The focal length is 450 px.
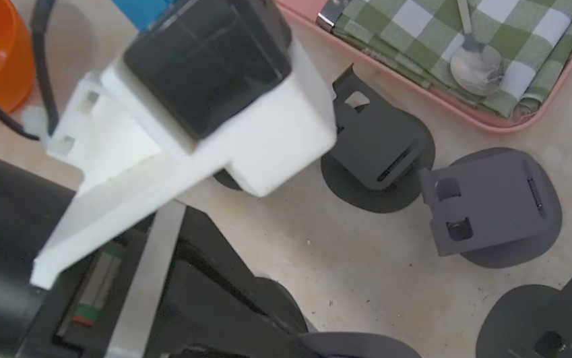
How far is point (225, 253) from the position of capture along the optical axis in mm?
156

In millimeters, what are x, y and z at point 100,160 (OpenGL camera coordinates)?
(-51, 4, -129)

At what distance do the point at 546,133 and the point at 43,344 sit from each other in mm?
340

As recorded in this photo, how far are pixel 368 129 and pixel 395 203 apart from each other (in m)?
0.055

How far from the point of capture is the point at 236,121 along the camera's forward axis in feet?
0.352

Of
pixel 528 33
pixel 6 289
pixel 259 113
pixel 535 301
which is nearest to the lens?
pixel 259 113

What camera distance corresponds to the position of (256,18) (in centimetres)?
9.7

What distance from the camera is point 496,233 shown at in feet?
0.963

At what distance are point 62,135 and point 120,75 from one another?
0.145 ft

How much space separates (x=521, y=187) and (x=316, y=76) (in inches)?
9.61

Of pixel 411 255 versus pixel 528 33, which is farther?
pixel 528 33

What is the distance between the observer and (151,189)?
113 millimetres

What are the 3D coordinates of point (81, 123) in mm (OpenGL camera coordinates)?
(-56, 13, -128)

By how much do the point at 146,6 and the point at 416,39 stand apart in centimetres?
29.7

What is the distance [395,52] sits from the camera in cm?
35.9

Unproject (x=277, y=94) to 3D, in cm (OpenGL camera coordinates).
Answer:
(-0.2, 1.7, -10.4)

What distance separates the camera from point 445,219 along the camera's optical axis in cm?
30.4

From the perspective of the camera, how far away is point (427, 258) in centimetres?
31.3

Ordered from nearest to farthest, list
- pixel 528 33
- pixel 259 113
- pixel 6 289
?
pixel 259 113
pixel 6 289
pixel 528 33

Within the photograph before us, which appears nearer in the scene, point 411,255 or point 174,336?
point 174,336

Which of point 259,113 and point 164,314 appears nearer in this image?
point 259,113

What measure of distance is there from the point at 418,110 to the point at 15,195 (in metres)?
0.288

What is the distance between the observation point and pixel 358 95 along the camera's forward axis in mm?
361
